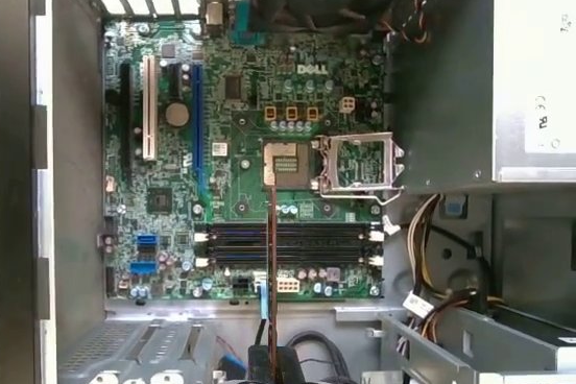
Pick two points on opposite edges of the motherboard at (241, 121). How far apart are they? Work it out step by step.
True size ≈ 24.6 cm
Endpoints: (240, 298), (243, 1)
Apparent size = sqrt((243 - 240)^2 + (298 - 1)^2) = 297 px
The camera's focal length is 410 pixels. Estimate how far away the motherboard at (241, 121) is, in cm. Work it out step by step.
Depth = focal length * true size / apparent size = 410 * 24.6 / 297 = 34.0 cm
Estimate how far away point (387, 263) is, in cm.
38.0
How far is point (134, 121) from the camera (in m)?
0.355
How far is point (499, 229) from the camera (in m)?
0.374
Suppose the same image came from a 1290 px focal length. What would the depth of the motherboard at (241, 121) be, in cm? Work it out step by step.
Depth = focal length * true size / apparent size = 1290 * 24.6 / 297 = 106.8 cm
